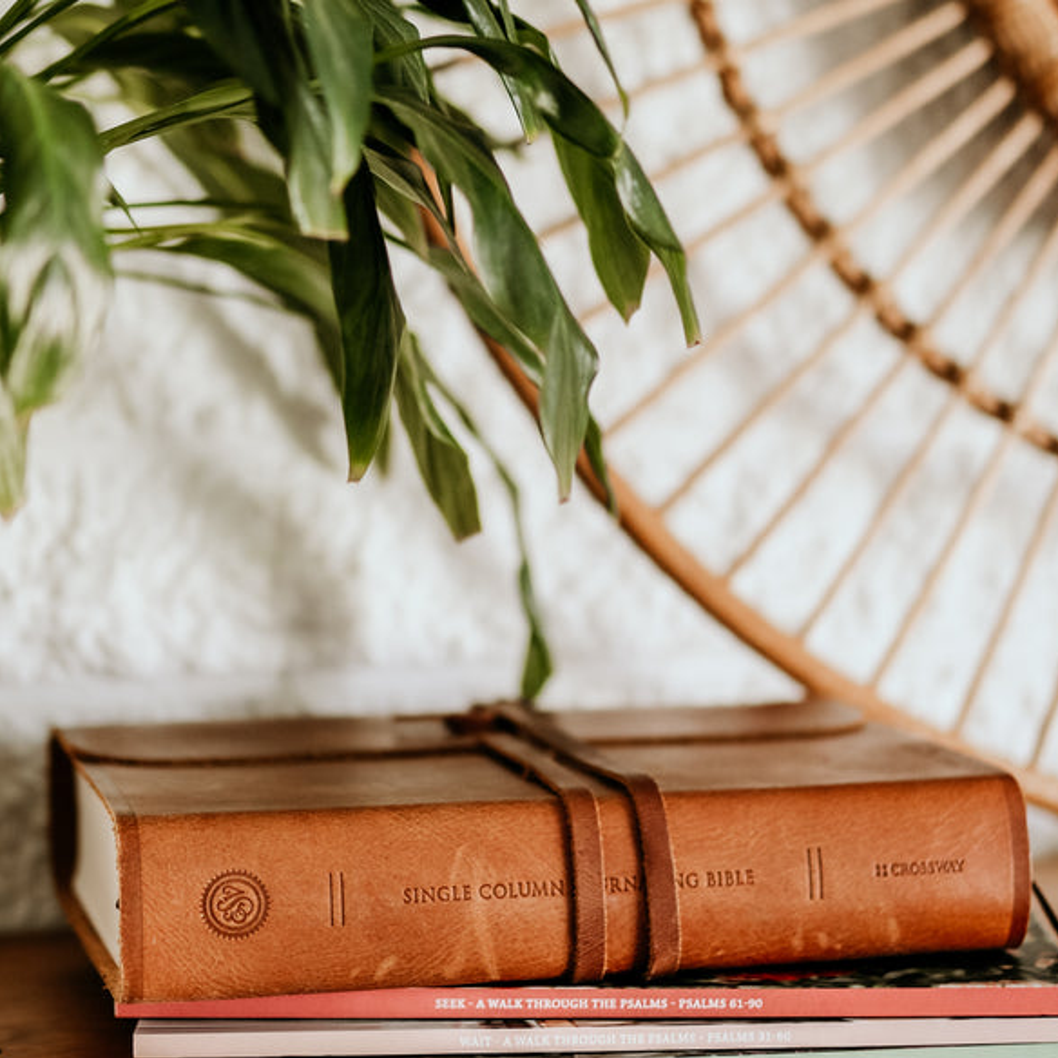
Next, the distance between the brown leather cover at [537, 845] and the long green leaf at [517, 281]. Answer in a sentence.
From the brown leather cover at [537, 845] to the long green leaf at [517, 281] it is 12.9 cm.
How far back from the lens is the brown leather cover? Answer in a sentence.
In camera coordinates, the brown leather cover has a depth of 49.7 cm.
If you measured the brown leather cover with a tape, what would you get along its longest side? Answer in a sentence.
The maximum extent of the brown leather cover is roughly 22.0 cm.
